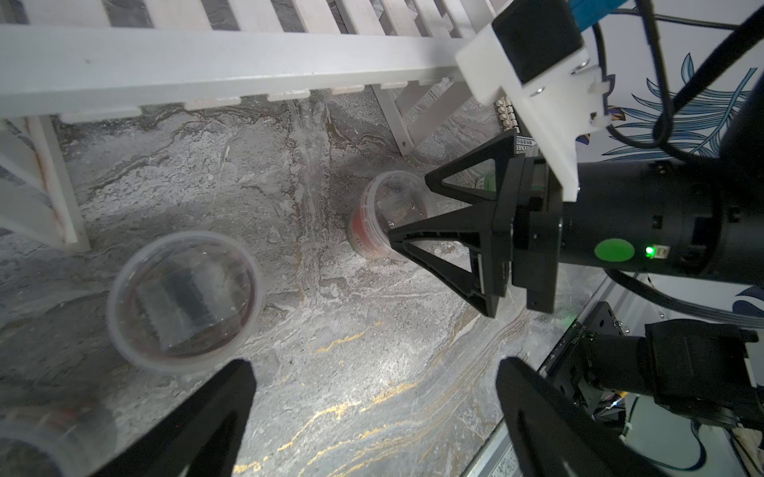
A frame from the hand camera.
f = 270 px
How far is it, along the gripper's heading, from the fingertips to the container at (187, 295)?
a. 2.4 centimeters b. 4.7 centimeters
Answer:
b.
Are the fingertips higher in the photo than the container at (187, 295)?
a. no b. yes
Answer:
a.
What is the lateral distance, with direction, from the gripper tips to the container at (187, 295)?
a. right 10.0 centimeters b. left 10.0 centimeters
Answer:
b.
